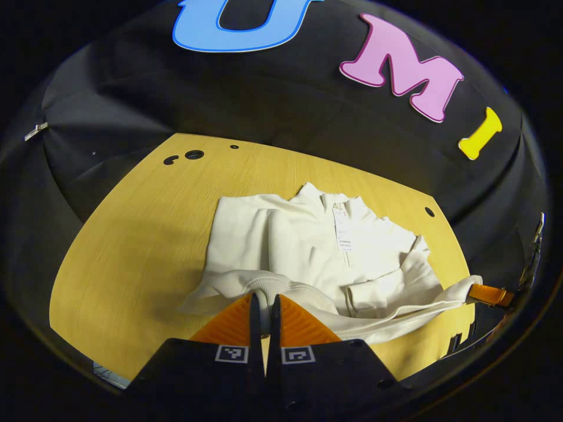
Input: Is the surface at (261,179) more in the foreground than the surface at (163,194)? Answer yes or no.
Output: no
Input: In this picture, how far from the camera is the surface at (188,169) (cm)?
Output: about 41.9 centimetres
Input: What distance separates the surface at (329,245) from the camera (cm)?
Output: about 34.6 centimetres
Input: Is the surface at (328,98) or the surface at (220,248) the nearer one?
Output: the surface at (220,248)
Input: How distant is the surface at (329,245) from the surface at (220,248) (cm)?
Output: about 20.1 centimetres
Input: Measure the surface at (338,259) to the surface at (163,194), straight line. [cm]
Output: about 38.5 centimetres
